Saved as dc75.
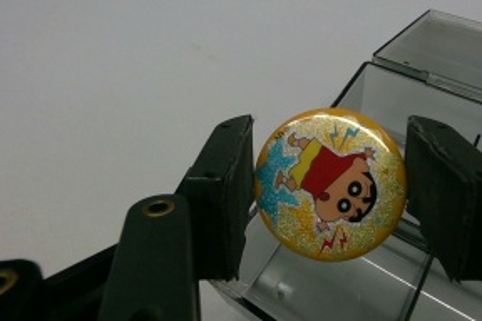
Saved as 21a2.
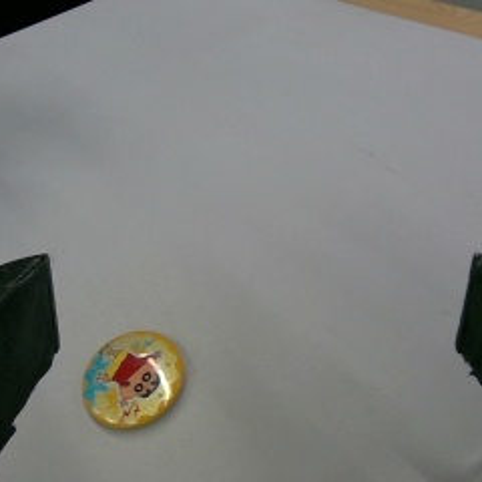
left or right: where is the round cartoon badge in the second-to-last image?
right
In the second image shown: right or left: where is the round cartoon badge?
left
